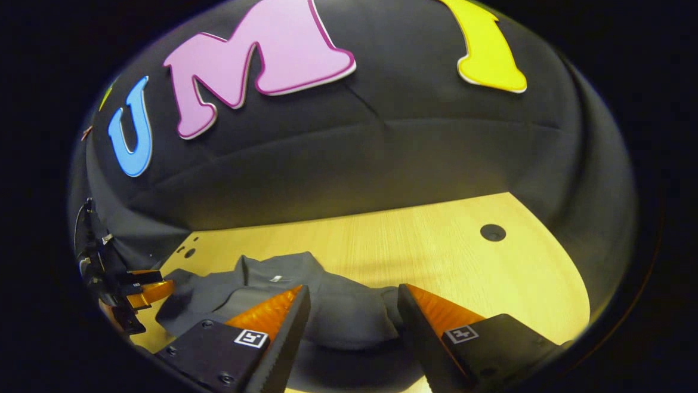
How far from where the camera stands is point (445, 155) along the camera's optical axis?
31.7 cm

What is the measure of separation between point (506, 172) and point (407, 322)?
0.434 metres

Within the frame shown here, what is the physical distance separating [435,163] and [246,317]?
373 mm

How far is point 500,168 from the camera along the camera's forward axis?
1.068 feet

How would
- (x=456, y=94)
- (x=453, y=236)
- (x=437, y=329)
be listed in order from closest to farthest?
(x=437, y=329) < (x=456, y=94) < (x=453, y=236)

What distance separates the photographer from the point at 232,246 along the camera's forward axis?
0.445 m

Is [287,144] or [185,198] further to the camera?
[185,198]

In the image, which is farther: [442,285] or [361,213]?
[361,213]

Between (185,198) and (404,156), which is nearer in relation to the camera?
(404,156)

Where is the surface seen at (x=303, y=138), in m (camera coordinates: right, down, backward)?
(-0.074, -0.109, -0.298)

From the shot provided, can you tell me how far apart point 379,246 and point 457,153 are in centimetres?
25.3

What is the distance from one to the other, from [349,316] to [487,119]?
1.377ft

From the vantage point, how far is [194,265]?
385mm

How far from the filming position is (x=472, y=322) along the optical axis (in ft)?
0.216

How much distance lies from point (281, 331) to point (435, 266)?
27.1cm

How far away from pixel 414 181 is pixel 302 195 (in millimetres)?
234

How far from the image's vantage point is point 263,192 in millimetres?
391

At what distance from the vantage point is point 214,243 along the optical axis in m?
0.475

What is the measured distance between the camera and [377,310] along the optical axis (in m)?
0.201

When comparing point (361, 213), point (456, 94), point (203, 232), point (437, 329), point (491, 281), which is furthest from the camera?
point (203, 232)

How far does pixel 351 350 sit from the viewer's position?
15.3cm

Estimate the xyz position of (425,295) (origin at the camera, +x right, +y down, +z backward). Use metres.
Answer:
(0.055, 0.080, -0.112)

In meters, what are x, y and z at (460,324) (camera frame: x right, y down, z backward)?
(0.061, 0.077, -0.068)
